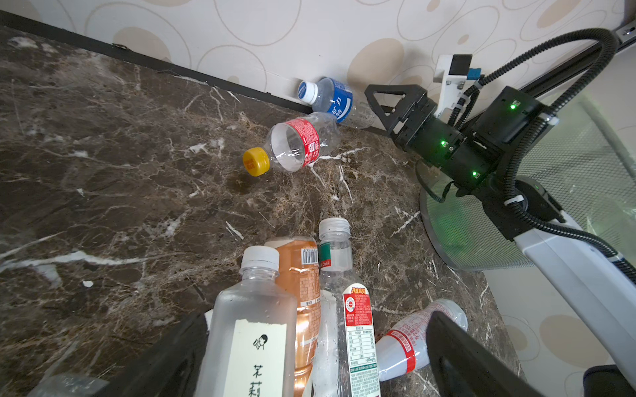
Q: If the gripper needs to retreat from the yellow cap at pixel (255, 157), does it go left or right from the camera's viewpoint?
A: right
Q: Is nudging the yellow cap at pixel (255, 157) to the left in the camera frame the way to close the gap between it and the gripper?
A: no
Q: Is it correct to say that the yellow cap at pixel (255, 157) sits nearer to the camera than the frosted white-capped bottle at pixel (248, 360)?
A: no
